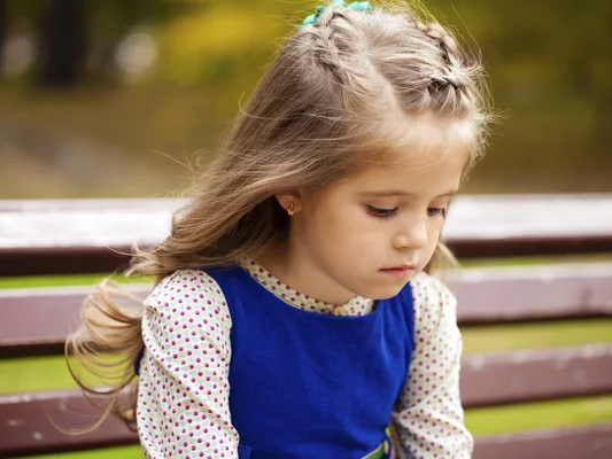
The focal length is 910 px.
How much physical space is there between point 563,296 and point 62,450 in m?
1.47

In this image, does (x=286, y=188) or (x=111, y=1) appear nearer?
(x=286, y=188)

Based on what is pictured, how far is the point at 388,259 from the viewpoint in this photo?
1.67m

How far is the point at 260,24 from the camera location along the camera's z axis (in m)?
9.46

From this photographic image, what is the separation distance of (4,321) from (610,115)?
13285 millimetres

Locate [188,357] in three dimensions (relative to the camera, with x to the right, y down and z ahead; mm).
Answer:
(-217, 237, 1683)

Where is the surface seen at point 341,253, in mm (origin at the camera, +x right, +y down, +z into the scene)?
(66, 44, 1688)

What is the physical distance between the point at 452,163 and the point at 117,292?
0.82 metres

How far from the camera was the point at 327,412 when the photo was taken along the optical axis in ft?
6.03

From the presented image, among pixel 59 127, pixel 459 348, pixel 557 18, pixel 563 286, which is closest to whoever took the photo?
pixel 459 348

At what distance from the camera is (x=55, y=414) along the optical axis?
211cm

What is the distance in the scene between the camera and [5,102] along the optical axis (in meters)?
13.4

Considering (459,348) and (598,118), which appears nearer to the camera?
(459,348)

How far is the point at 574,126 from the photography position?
47.8 ft

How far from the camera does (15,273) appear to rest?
2116mm

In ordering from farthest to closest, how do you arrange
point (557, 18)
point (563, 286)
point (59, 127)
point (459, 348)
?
point (59, 127) → point (557, 18) → point (563, 286) → point (459, 348)

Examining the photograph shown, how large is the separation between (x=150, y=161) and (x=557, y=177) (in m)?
6.06

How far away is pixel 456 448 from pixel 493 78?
10751 mm

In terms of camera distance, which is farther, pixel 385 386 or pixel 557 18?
pixel 557 18

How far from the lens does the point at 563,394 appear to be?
2695 mm

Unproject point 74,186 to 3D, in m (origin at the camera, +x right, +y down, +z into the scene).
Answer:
(-2.92, -0.54, 11.43)

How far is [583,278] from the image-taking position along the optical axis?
8.89 feet

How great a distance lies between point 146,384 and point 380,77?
2.43 feet
